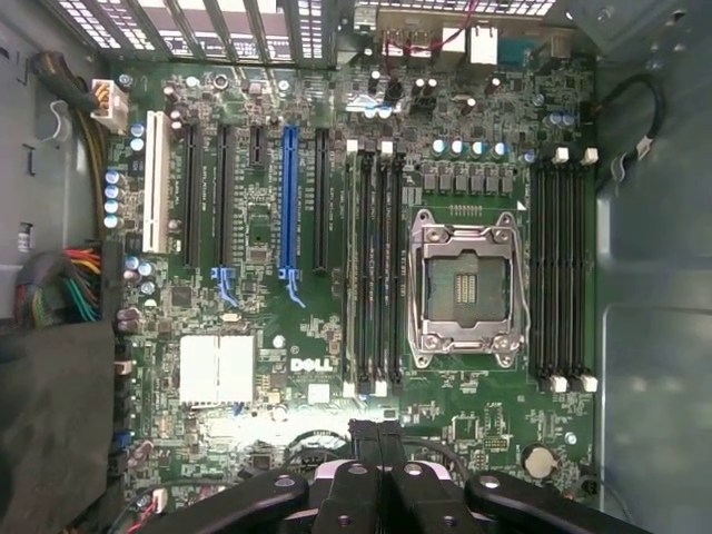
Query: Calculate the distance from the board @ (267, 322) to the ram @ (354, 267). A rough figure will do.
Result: approx. 7 cm
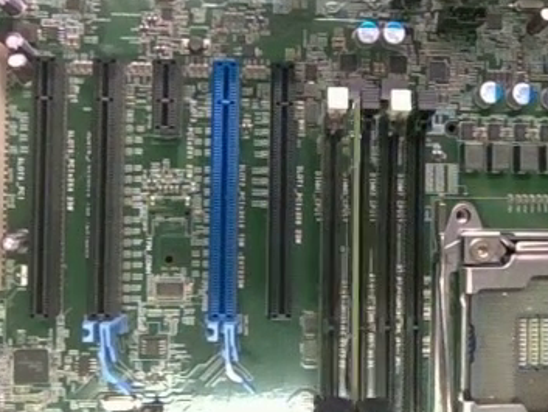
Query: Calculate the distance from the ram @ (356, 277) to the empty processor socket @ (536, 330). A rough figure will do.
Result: approx. 7 cm
